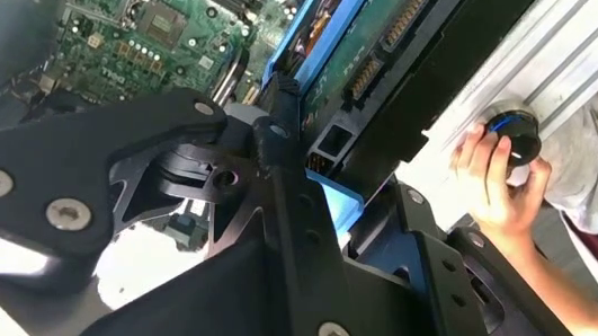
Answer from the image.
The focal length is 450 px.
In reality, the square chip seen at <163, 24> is 4 cm wide.
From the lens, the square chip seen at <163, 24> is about 46 cm away.
